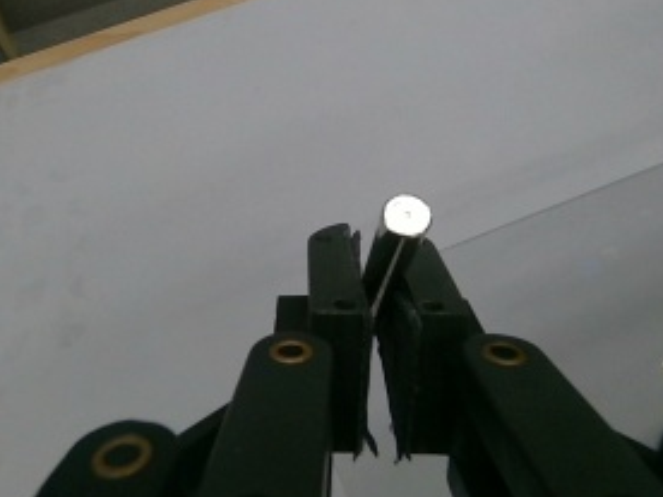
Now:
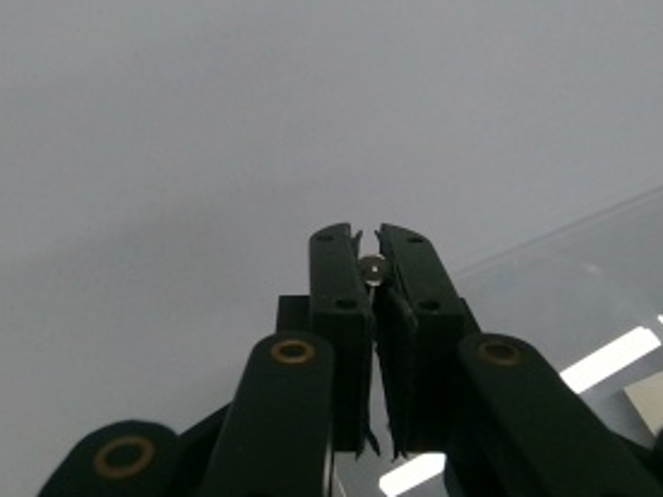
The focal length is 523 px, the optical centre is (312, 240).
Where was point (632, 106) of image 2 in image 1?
[581, 137]
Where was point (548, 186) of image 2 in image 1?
[534, 193]
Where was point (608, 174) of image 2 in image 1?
[573, 180]
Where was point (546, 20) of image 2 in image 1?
[511, 91]
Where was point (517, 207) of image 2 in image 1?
[515, 209]
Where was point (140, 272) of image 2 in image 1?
[273, 278]
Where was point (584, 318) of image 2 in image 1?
[575, 271]
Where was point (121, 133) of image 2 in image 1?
[243, 196]
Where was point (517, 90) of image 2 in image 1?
[500, 136]
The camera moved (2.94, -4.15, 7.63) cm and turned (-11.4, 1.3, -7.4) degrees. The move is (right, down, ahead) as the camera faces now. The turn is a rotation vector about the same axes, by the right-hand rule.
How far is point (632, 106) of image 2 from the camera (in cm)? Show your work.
Match in image 1: (581, 137)
Lens distortion: small
Without the rotation = (581, 137) rotated by (11.4, -1.3, 7.4) degrees = (599, 63)
Parallax in y = 63 - 106 = -43 px
Pixels from centre = 63 - 240 = -177 px
Depth = (focal length * move down - pixels from centre * move ahead) / parallax = (523 * (-4.15) - (-177) * 7.63) / (-43) = (-2170.45 - (-1350.51)) / (-43) = -819.94 / (-43) = 19.1 cm
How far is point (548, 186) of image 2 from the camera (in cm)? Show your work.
Match in image 1: (534, 193)
Lens distortion: small
Without the rotation = (534, 193) rotated by (11.4, -1.3, 7.4) degrees = (538, 116)
Parallax in y = 116 - 186 = -70 px
Pixels from centre = 116 - 240 = -124 px
Depth = (focal length * move down - pixels from centre * move ahead) / parallax = (523 * (-4.15) - (-124) * 7.63) / (-70) = (-2170.45 - (-946.12)) / (-70) = -1224.33 / (-70) = 17.5 cm
